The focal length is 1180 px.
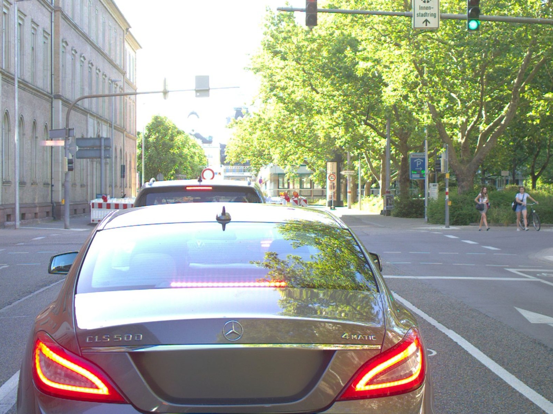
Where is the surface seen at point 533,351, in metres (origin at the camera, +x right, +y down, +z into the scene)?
(2.48, 1.39, 11.47)

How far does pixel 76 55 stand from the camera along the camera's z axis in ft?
194

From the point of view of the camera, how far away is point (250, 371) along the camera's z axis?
4581 millimetres

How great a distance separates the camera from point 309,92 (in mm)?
73792

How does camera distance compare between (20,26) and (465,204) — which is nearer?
(20,26)

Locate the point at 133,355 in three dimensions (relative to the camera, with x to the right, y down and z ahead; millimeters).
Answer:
(-550, 566, 4539)

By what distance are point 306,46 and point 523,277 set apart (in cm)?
5269

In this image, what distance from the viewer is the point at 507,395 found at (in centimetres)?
895

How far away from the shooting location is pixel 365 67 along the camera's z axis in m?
65.6

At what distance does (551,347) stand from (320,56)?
59922 millimetres

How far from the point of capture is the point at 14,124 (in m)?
45.1

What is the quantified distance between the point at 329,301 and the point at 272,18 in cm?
6728

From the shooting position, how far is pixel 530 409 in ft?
27.6

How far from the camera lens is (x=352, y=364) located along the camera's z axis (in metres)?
4.60

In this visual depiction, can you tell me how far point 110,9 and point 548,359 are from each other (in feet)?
210

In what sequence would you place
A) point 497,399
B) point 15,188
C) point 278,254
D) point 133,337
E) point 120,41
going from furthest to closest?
point 120,41 → point 15,188 → point 497,399 → point 278,254 → point 133,337

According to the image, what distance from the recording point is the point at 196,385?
4541mm

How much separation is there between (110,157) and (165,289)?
2709 inches

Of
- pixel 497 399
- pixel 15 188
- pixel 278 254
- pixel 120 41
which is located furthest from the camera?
pixel 120 41

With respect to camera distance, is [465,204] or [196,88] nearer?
[196,88]

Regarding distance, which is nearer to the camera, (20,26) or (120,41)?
(20,26)

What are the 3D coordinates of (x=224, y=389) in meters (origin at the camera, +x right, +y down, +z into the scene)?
(-0.20, 0.70, 4.56)

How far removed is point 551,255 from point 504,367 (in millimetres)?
18730
